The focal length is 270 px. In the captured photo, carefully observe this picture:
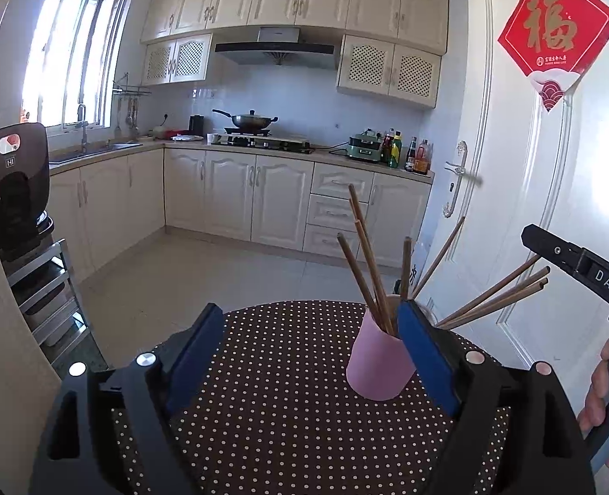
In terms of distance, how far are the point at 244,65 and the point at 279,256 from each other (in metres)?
1.642

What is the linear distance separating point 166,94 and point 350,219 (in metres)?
2.099

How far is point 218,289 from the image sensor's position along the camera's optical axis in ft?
4.925

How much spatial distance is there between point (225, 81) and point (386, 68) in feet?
4.416

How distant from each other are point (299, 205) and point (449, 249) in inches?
47.61

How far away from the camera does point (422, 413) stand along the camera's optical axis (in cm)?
25.0

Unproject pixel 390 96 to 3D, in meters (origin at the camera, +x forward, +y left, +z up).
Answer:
(1.618, -0.616, 1.075)

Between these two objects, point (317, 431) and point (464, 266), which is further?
point (464, 266)

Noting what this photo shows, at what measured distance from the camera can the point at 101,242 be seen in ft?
4.287

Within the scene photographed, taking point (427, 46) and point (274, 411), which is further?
point (427, 46)

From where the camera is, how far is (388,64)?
4.924 ft

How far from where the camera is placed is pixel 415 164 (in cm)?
165.6

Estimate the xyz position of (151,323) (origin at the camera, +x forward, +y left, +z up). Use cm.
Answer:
(114.2, 76.5, -38.8)

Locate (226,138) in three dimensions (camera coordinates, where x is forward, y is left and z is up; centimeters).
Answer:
(184.2, 59.4, 82.2)

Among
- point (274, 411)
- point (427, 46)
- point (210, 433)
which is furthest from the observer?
point (427, 46)

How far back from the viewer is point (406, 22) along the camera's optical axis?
124.7 cm

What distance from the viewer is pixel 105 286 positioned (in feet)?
4.175

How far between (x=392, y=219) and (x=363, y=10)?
1.531 metres

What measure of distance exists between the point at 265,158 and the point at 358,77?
891mm

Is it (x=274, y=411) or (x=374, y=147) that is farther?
(x=374, y=147)

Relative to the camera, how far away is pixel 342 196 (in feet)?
5.674

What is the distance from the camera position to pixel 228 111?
2.030m

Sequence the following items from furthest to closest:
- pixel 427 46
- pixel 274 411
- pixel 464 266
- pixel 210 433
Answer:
pixel 427 46, pixel 464 266, pixel 274 411, pixel 210 433
